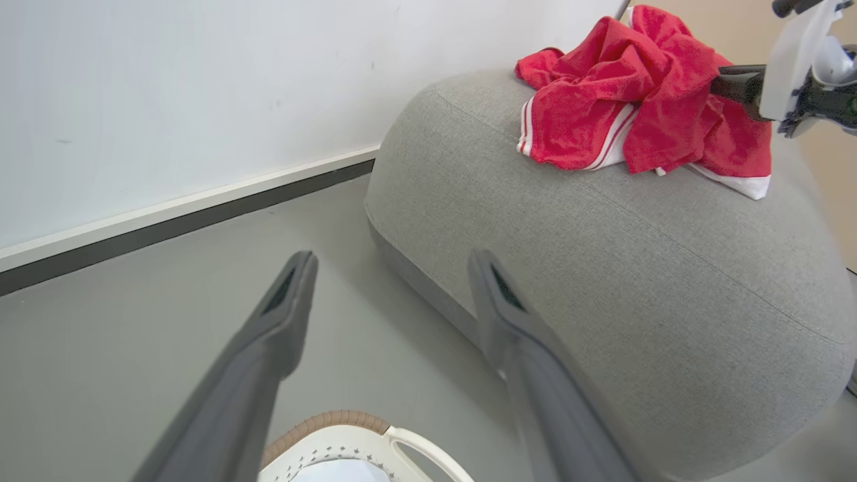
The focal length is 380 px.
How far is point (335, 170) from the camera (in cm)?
78.6
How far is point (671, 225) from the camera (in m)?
0.35
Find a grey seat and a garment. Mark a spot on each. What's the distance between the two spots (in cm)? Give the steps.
Grey seat: pixel (682, 277), depth ≈ 34.0 cm
Garment: pixel (620, 105), depth ≈ 37.6 cm
Gap in the image plane ≈ 17.5 cm
Depth gap = 37.6 - 34.0 = 3.6 cm
Total distance = √(gap in the image plane² + depth gap²) = √(17.5² + 3.6²) = 17.9 cm
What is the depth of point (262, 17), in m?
0.49
